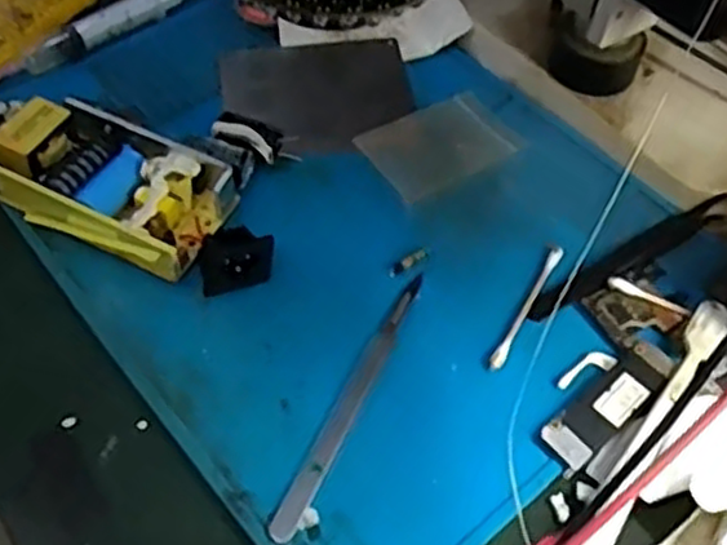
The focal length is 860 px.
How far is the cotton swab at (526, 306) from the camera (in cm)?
37.0
